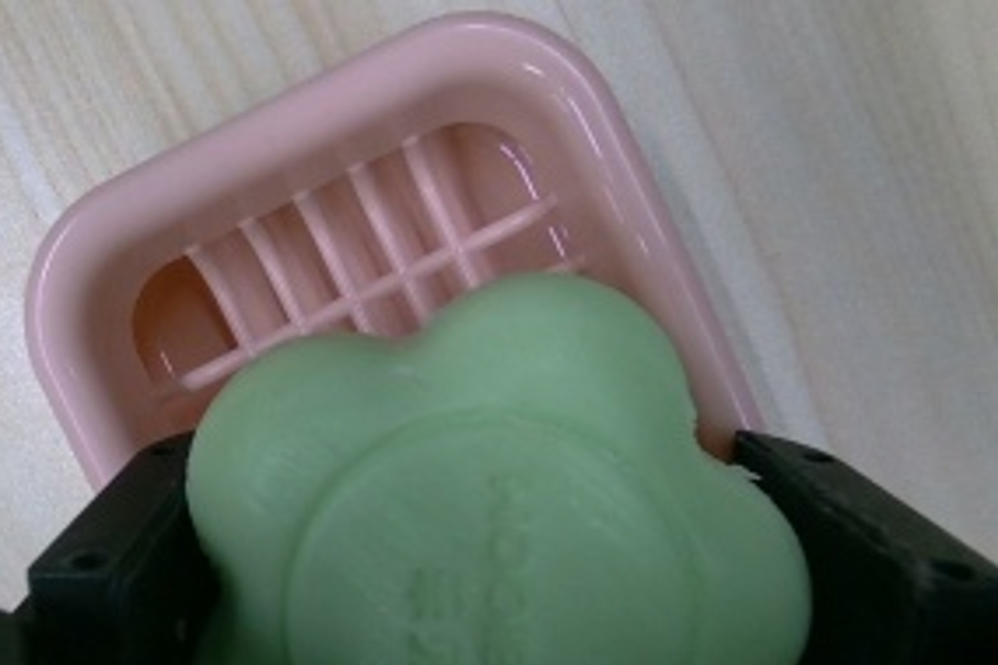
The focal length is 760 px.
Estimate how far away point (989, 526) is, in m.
0.134
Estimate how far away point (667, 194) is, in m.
0.129
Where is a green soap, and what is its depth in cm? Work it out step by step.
Location: (513, 617)
Edge pixels: (211, 558), (800, 558)
Span in the image = 800 - 211 = 589 px
Actual span ≈ 5.6 cm
Distance = focal length × actual span / span in the image = 760 × 5.6 / 589 = 7.2 cm
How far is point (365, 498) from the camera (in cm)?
6.7
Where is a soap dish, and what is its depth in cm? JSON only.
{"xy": [435, 173], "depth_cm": 11.3}
